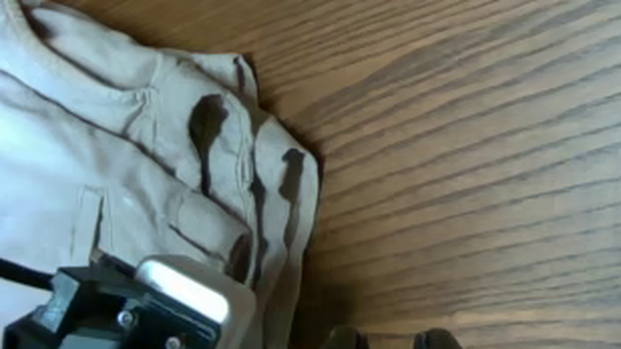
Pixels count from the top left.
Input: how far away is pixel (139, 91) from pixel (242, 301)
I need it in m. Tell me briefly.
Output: approx 0.162 m
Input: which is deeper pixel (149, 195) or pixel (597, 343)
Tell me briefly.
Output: The farther one is pixel (149, 195).
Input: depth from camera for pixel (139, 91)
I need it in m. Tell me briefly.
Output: I'd say 0.361 m.
